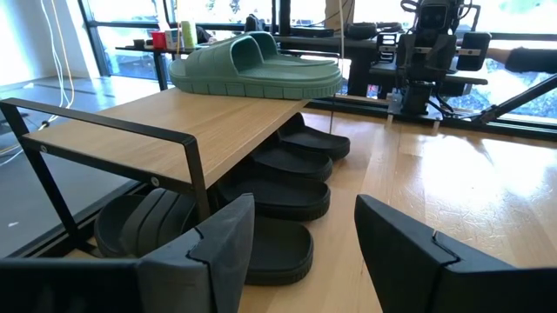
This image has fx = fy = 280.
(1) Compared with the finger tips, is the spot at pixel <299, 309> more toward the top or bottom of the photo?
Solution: The spot at pixel <299, 309> is nearer the bottom of the photo than the finger tips.
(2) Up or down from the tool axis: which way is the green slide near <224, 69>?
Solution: Move up.
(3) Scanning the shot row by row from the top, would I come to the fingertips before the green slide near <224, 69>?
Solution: No.
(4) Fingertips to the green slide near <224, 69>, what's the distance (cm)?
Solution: About 30.0 cm straight-line.
